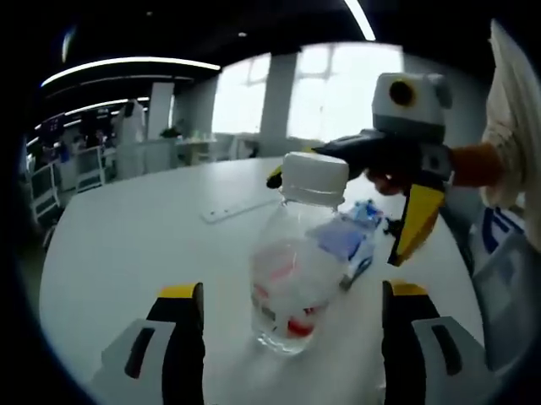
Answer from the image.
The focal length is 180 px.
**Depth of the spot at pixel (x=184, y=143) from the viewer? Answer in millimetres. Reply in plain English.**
The depth of the spot at pixel (x=184, y=143) is 2621 mm.

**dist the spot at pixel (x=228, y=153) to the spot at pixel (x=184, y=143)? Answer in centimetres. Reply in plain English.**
The direct distance between the spot at pixel (x=228, y=153) and the spot at pixel (x=184, y=143) works out to 85.4 cm.

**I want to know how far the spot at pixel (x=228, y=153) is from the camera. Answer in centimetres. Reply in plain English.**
The estimated depth of the spot at pixel (x=228, y=153) from the camera is 289.1 cm.

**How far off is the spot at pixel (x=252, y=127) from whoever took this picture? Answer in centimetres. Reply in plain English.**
From the lens, the spot at pixel (x=252, y=127) is about 322.4 cm away.

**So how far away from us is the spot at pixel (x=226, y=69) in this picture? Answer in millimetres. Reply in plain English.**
The spot at pixel (x=226, y=69) has a depth from the camera of 3192 mm.

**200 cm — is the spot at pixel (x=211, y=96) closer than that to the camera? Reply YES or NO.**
NO

